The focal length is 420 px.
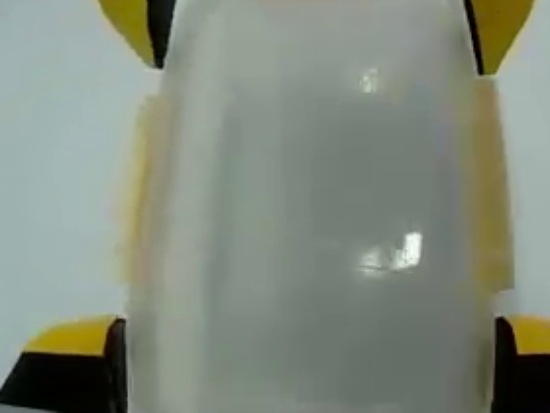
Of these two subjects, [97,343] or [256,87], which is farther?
[256,87]

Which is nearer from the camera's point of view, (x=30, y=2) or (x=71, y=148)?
(x=71, y=148)

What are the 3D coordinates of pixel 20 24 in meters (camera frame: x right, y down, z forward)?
(-0.229, -0.142, 0.289)

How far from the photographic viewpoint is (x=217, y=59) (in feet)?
0.712

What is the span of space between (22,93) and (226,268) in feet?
0.694

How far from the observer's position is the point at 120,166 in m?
0.222

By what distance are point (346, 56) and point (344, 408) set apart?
6.58 inches

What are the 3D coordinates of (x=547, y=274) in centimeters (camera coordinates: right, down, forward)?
(11.7, 3.5, 15.4)

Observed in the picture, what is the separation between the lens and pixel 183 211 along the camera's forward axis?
0.203 m

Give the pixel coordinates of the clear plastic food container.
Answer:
(315, 225)

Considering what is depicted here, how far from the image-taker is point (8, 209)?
242 millimetres

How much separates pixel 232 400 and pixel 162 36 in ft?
0.503

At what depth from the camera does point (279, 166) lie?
0.639ft

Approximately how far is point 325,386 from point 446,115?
134 mm

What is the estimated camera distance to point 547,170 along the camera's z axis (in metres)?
0.162

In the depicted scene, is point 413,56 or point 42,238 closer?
point 413,56

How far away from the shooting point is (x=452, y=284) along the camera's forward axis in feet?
0.538

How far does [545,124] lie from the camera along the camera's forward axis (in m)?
0.166
